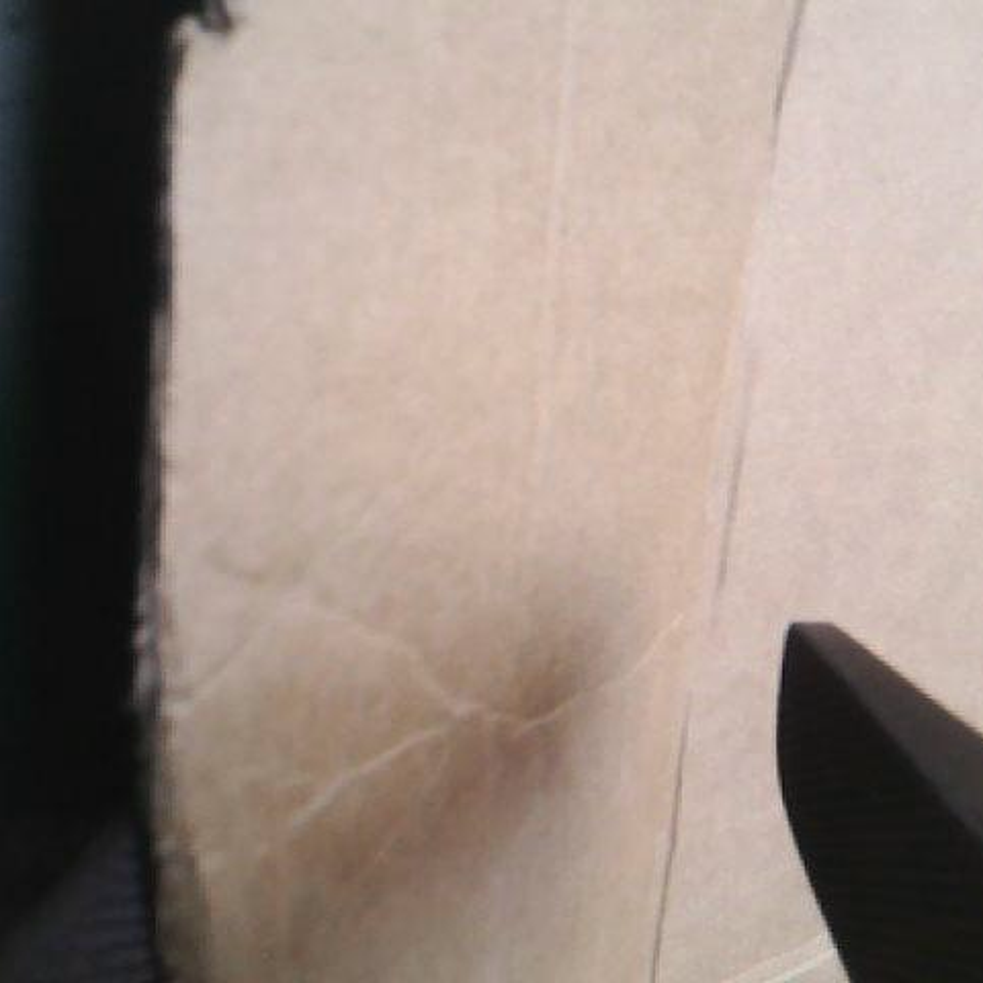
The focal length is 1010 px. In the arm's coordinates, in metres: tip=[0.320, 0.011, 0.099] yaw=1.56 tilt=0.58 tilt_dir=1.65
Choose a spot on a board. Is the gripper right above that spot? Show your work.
Board: pixel (932, 310)
Spot straight below the gripper: (448, 643)
Gap right in the picture ~ 0.101 m
Gap up in the picture ~ 0.032 m
Picture right, in the arm's axes = (cos(yaw), sin(yaw)) = (cos(1.56), sin(1.56)) = (0.011, 1.000)
Picture up, in the arm's axes = (-sin(yaw), cos(yaw)) = (-1.000, 0.011)
Move = gap right * picture right + gap up * picture up = 0.101 * (0.011, 1.000) + 0.032 * (-1.000, 0.011) = (-0.031, 0.101) m
Goal = tip + move = (0.320, 0.011) + (-0.031, 0.101) = (0.289, 0.112) m
Length of the move = sqrt((-0.031)**2 + 0.101**2) = 0.106 m
Lined up (within 0.02 m)? 0.106 >= 0.02, so no
